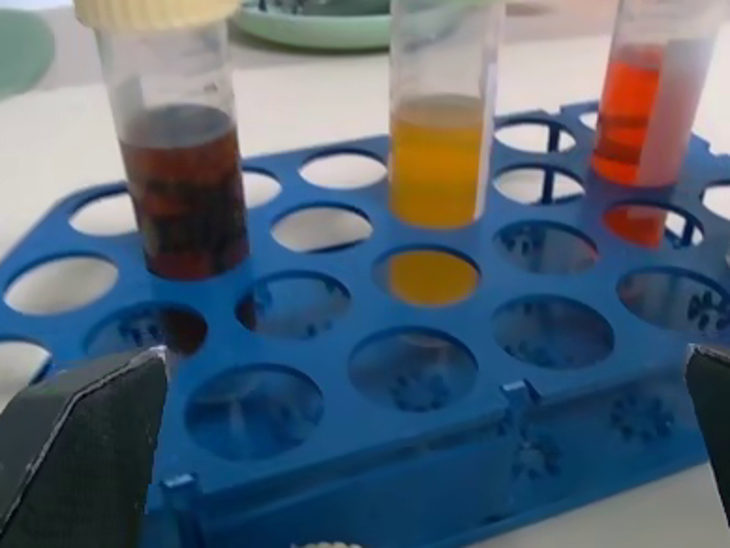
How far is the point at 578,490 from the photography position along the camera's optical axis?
18.2 cm

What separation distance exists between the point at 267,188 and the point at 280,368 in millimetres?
100

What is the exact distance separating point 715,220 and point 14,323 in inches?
7.51

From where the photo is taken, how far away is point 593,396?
0.162 meters

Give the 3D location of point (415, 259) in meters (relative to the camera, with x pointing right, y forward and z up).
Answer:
(0.014, 0.204, 0.004)

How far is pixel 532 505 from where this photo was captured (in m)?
0.178

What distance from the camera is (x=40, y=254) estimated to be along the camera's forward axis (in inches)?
8.01

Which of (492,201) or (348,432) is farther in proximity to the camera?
(492,201)

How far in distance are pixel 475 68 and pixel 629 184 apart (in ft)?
0.241

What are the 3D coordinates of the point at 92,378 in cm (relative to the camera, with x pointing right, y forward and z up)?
(-2.9, 8.0, -1.1)

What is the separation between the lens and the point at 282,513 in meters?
0.145

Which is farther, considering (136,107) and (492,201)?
(492,201)

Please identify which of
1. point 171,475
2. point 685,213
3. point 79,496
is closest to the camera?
point 79,496

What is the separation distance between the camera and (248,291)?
18.7cm

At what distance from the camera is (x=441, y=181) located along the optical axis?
20.5cm

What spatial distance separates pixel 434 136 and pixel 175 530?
117mm

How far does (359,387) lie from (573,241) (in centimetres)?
8.6

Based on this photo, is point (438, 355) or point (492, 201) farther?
point (492, 201)

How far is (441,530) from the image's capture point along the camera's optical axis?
169 mm

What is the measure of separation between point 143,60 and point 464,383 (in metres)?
0.097

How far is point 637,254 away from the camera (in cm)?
20.0

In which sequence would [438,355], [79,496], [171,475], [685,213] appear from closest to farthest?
[79,496]
[171,475]
[438,355]
[685,213]

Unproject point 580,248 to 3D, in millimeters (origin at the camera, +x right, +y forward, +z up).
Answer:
(60, 209, 7)
